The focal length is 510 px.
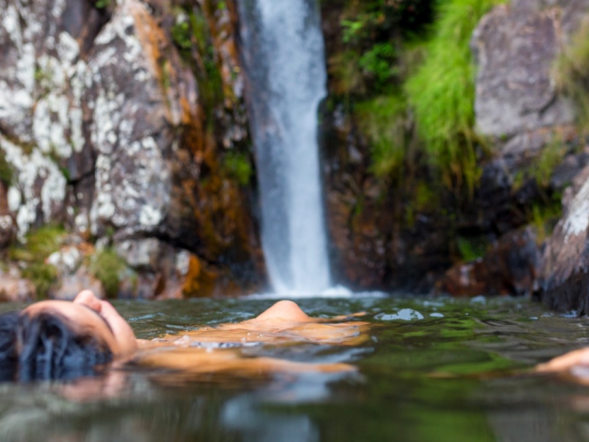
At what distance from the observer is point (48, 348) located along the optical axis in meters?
2.05

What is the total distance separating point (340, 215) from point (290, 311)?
25.8ft

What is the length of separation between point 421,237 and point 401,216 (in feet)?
2.06

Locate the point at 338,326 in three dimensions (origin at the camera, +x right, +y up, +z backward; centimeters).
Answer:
(27, -64, -308)

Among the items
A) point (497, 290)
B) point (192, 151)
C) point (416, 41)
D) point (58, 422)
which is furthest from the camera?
point (416, 41)

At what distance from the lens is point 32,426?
1309 millimetres

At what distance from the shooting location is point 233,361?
207cm

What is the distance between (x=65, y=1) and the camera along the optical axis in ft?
32.1

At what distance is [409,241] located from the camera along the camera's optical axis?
10.1 m

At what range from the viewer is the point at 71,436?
4.08 feet

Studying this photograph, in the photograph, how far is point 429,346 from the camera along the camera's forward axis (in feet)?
7.72

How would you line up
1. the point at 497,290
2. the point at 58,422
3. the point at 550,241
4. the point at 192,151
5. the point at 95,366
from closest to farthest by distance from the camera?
the point at 58,422 → the point at 95,366 → the point at 550,241 → the point at 497,290 → the point at 192,151

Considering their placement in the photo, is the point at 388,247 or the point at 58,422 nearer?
the point at 58,422

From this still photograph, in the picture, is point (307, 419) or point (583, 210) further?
point (583, 210)

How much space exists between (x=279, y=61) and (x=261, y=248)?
15.2 feet

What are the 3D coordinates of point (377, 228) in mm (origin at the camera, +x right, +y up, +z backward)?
(1755, -165, -10683)

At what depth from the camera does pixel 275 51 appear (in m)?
12.3

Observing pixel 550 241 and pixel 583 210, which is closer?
pixel 583 210

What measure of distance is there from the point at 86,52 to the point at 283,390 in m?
9.82

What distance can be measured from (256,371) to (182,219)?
24.0 ft

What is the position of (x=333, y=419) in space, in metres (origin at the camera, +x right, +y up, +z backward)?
(0.10, -0.52, -1.32)

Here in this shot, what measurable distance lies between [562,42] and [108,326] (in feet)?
28.1

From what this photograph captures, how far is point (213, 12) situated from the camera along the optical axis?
423 inches
